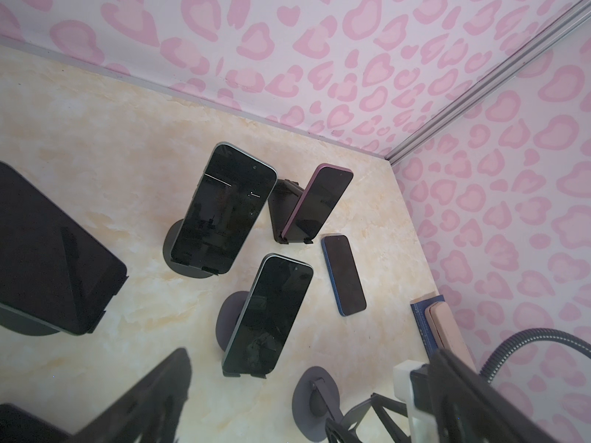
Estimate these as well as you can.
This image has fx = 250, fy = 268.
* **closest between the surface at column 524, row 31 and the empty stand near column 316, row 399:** the empty stand near column 316, row 399
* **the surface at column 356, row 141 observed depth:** 73.2 centimeters
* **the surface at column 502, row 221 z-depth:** 59.7 centimeters
